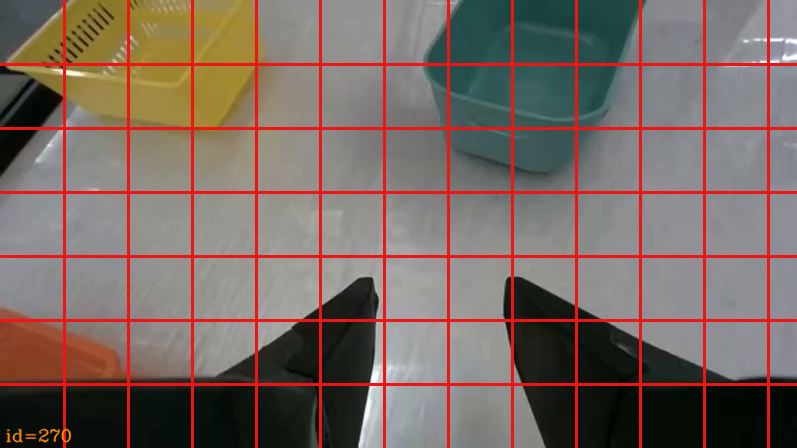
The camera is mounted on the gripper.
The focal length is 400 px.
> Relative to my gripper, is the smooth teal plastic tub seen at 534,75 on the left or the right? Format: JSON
{"answer": "right"}
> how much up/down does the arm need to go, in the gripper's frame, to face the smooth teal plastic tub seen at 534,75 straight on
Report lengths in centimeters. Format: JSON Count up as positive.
{"up_cm": 6.1}
